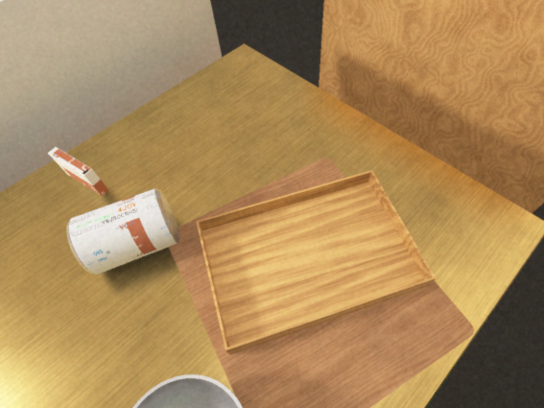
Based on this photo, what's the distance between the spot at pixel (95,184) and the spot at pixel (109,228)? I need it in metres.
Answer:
0.128
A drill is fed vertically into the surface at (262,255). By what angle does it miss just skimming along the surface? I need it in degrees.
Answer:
90
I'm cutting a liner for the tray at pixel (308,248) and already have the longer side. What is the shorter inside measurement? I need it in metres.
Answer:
0.163
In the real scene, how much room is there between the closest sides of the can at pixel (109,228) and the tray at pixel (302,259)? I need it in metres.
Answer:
0.025
